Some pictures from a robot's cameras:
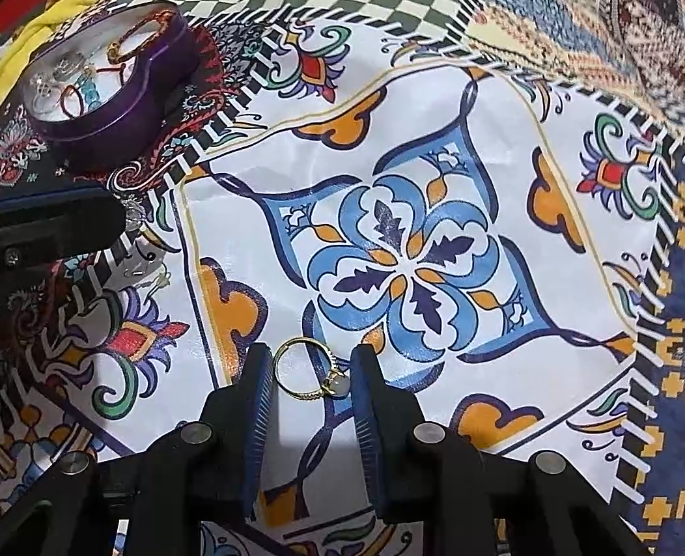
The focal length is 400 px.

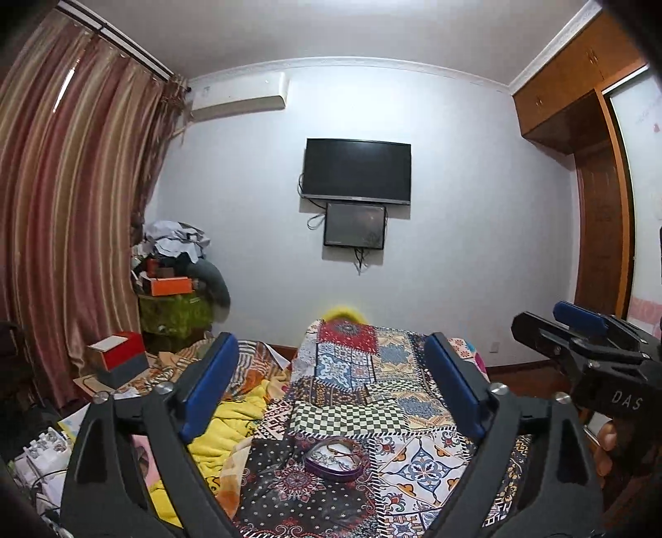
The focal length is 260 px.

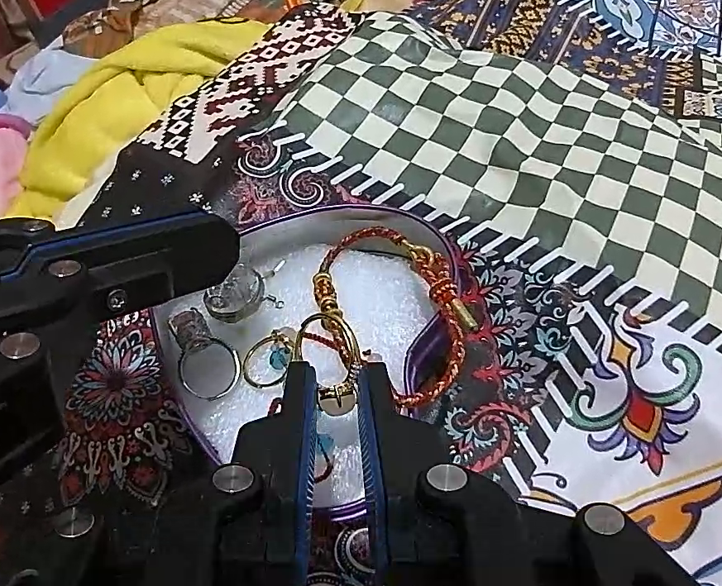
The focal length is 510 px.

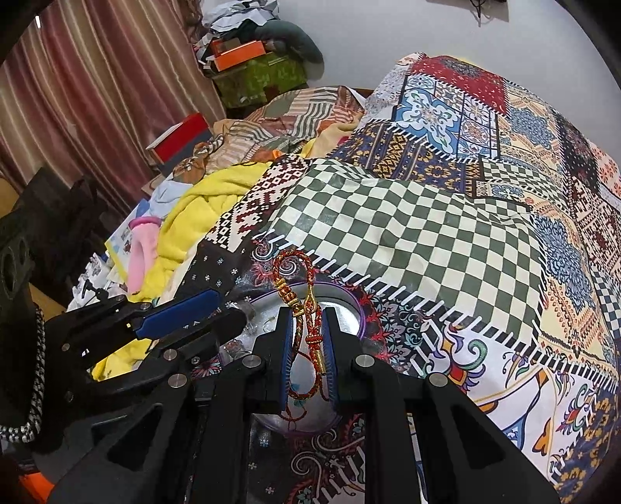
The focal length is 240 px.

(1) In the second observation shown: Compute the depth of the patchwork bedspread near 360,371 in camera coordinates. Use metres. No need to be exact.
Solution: 0.84
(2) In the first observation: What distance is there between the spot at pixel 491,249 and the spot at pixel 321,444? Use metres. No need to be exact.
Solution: 0.09
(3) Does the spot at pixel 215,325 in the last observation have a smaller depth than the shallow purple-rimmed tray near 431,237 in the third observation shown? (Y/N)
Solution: Y
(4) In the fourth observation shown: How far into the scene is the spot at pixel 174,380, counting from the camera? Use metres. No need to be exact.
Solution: 0.06
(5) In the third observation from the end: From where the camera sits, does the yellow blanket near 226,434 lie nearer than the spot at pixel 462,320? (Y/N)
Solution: Y
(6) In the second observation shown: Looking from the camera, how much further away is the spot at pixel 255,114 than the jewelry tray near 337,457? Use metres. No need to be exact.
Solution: 1.33
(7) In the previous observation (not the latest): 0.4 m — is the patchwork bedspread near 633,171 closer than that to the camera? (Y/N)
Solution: Y
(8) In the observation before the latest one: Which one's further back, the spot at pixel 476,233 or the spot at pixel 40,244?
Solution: spot at pixel 476,233
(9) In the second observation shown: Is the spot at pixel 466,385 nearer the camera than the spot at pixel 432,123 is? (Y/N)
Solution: Y
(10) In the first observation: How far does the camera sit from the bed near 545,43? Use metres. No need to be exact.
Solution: 0.17
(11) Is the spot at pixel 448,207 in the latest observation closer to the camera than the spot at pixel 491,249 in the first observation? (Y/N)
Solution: N
